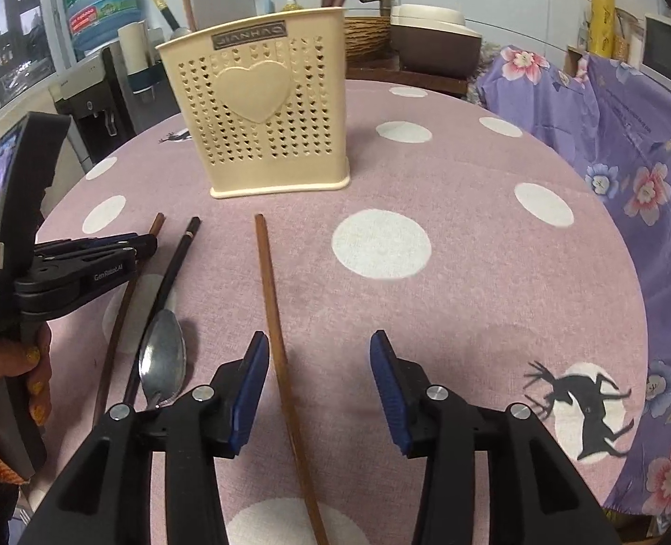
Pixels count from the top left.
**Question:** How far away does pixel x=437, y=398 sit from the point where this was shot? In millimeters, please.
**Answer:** 77

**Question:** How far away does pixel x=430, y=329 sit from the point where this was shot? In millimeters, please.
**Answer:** 161

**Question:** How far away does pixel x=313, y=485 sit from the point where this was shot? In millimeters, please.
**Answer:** 110

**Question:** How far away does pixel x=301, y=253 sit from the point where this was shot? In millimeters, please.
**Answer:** 204

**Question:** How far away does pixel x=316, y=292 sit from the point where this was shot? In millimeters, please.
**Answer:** 182

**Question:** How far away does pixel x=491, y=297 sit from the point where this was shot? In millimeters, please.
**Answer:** 171

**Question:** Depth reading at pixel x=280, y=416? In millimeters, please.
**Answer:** 133

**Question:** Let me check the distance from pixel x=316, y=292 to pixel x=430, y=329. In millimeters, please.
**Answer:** 73

